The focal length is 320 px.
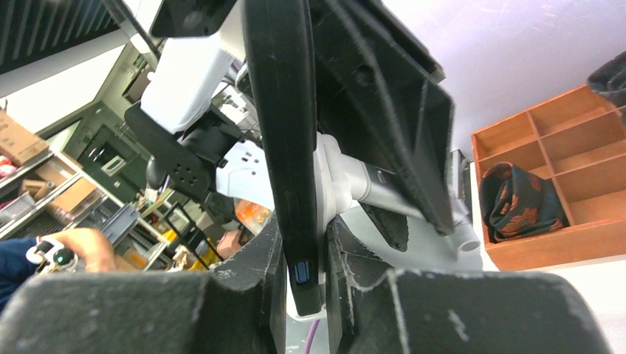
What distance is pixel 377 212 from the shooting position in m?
0.156

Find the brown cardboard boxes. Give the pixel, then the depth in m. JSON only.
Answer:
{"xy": [21, 140], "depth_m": 2.722}

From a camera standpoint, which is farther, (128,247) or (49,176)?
(128,247)

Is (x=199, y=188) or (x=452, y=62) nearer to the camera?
(x=199, y=188)

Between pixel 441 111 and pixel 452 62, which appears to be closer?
pixel 441 111

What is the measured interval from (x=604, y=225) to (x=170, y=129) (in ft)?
1.521

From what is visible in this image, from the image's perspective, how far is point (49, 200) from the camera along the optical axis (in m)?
2.735

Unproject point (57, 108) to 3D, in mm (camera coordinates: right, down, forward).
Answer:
(-3307, -902, 4110)

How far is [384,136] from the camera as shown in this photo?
14.3 cm

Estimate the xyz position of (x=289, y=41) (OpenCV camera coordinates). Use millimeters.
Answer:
(-4, -27, 63)

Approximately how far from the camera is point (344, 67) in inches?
5.51

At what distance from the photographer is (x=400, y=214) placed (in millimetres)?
164

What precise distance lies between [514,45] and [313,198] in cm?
55.1

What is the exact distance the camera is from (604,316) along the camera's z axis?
29.4 centimetres

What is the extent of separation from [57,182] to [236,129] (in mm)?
3313

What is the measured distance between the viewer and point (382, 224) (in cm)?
15.7

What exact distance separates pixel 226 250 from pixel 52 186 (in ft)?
5.396

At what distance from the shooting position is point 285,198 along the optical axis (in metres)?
0.088
